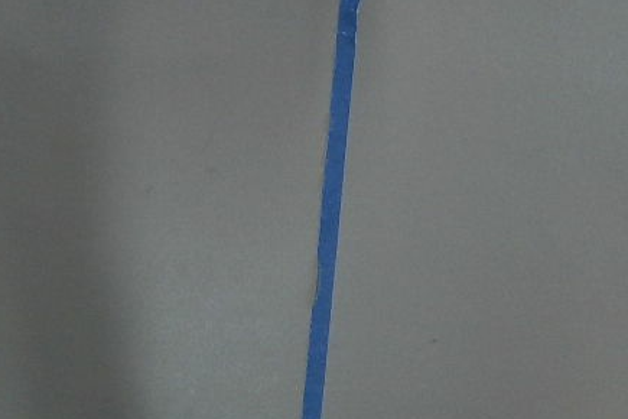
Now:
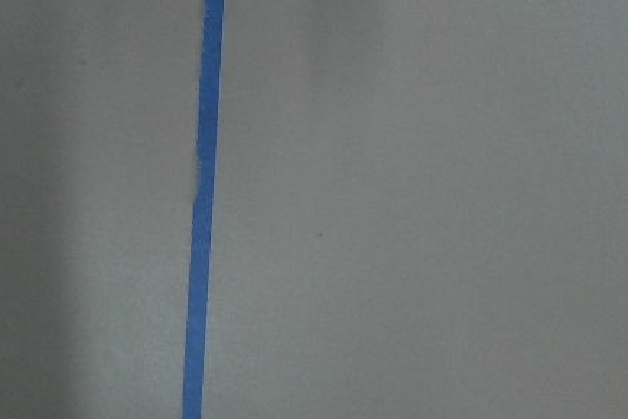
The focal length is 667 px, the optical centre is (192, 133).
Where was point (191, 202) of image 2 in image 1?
[311, 305]
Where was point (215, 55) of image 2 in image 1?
[339, 165]
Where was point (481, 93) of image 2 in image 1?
[594, 205]
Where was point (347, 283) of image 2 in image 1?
[459, 385]
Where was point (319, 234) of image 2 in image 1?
[434, 338]
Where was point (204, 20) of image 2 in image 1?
[329, 132]
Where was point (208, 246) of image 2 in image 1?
[326, 347]
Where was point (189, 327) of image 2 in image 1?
out of view
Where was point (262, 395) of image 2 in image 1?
out of view
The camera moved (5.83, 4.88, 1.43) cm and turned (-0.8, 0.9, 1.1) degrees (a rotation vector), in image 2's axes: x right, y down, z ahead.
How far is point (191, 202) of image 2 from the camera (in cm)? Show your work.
Same point in image 1: (311, 305)
Lens distortion: small
With the camera's turn undone = (311, 305) rotated by (0.8, -0.9, -1.1) degrees = (303, 292)
Disparity in x = 303 - 191 = 112 px
Pixels from centre = 303 - 192 = 111 px
Depth = (focal length * move right - pixels from centre * move ahead) / disparity = (667 * 5.83 - 111 * 1.43) / 112 = (3888.61 - 158.73) / 112 = 3729.88 / 112 = 33.3 cm
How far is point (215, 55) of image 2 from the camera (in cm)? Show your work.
Same point in image 1: (339, 165)
Lens distortion: small
With the camera's turn undone = (339, 165) rotated by (0.8, -0.9, -1.1) degrees = (328, 153)
Disparity in x = 328 - 215 = 113 px
Pixels from centre = 328 - 192 = 136 px
Depth = (focal length * move right - pixels from centre * move ahead) / disparity = (667 * 5.83 - 136 * 1.43) / 113 = (3888.61 - 194.48) / 113 = 3694.13 / 113 = 32.7 cm
